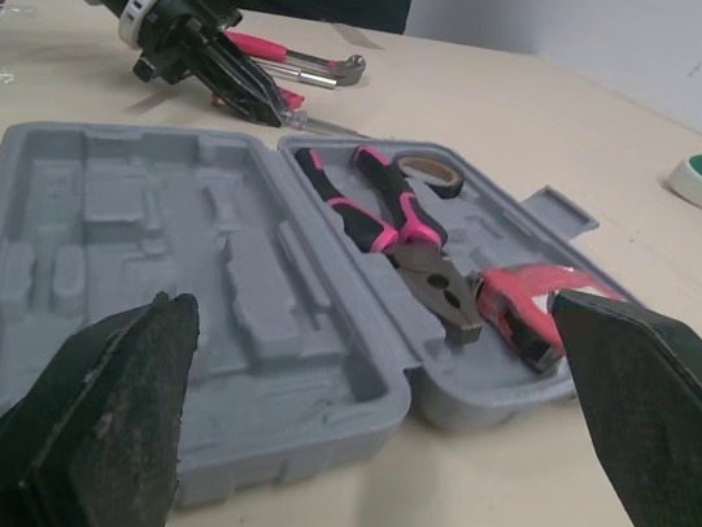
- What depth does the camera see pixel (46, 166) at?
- 0.233 metres, roughly.
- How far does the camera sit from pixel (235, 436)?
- Maybe 0.137 metres.
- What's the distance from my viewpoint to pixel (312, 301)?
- It's about 0.182 metres away.
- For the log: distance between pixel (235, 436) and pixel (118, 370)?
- It's about 0.078 metres.
